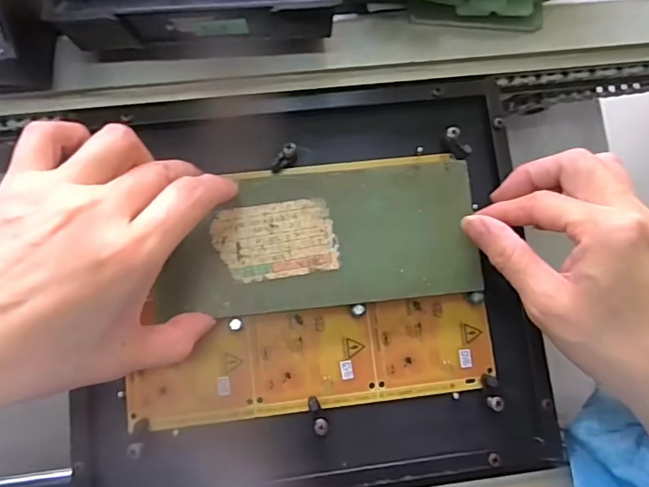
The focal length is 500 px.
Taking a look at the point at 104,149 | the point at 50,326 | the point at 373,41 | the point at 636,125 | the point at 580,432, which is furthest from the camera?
the point at 636,125

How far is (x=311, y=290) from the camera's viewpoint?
28.5 centimetres

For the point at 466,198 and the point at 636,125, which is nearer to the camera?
the point at 466,198

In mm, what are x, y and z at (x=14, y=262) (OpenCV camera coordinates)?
(-118, 7, 191)

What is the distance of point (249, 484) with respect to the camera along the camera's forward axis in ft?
0.90

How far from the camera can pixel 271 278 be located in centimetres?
28.4

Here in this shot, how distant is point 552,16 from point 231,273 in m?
0.26

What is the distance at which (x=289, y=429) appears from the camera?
28.3cm

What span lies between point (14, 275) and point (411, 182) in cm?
20.7

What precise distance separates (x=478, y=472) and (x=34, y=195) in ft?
0.86

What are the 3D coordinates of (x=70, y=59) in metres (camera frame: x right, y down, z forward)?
(-0.154, -0.112, 0.303)

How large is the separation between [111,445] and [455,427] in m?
0.20

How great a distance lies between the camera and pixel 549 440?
28.5 centimetres

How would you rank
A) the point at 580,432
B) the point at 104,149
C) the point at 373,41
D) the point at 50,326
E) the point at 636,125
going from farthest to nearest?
the point at 636,125 > the point at 373,41 > the point at 580,432 > the point at 104,149 > the point at 50,326

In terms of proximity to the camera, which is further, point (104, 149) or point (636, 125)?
point (636, 125)

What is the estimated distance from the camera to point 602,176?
25.7 cm

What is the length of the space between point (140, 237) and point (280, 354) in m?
0.12

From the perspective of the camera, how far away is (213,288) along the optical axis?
0.28 metres

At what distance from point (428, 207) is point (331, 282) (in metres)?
0.07

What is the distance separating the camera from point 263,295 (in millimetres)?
281

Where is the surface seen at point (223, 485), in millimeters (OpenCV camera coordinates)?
(-55, 133, 274)

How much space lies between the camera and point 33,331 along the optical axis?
0.19 metres
